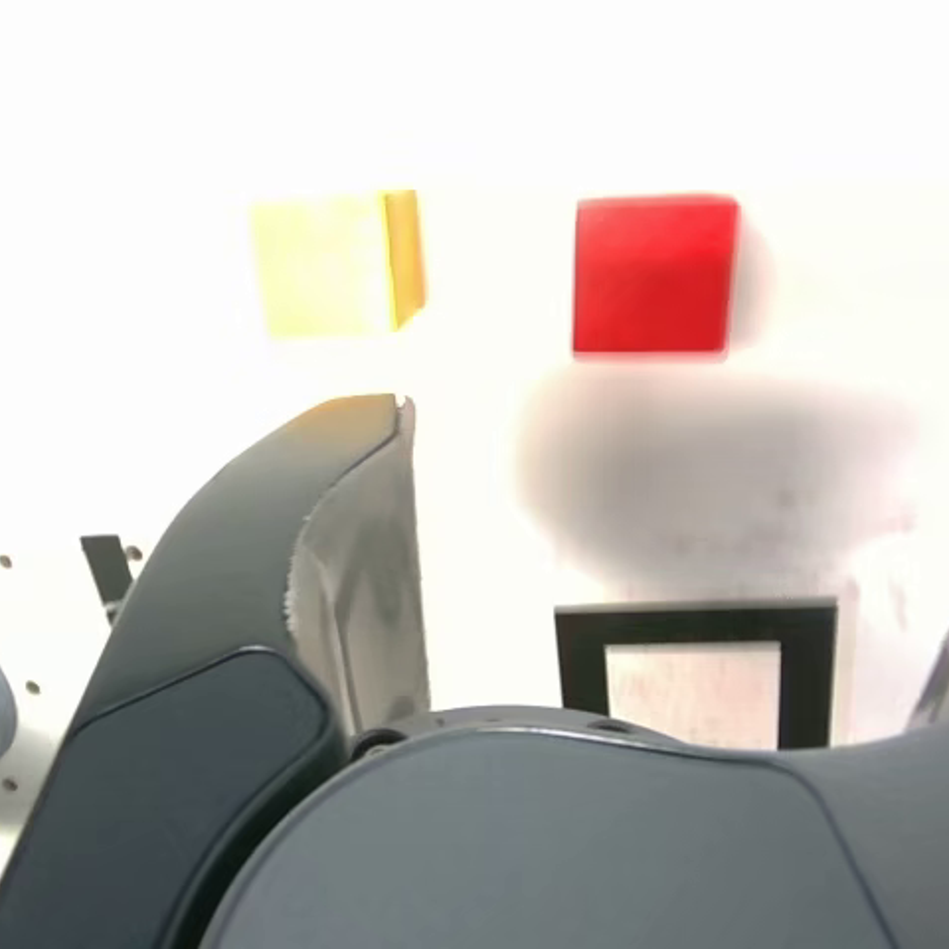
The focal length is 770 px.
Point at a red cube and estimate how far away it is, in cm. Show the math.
Pixel: (653, 256)
Endpoints: (576, 274), (732, 274)
Size in pixels = 732 - 576 = 156 px
Actual size ≈ 4.0 cm
Depth = focal length * actual size / size in pixels = 770 * 4.0 / 156 = 19.7 cm
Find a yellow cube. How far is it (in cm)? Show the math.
Pixel: (337, 258)
Endpoints: (332, 199), (346, 334)
Size in pixels = sqrt((346 - 332)^2 + (334 - 199)^2) = 136 px
Actual size ≈ 3.7 cm
Depth = focal length * actual size / size in pixels = 770 * 3.7 / 136 = 20.9 cm
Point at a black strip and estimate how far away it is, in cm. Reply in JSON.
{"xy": [801, 631], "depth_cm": 27.2}
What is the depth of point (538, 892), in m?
0.051
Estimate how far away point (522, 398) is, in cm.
26.1
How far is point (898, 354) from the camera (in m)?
0.233
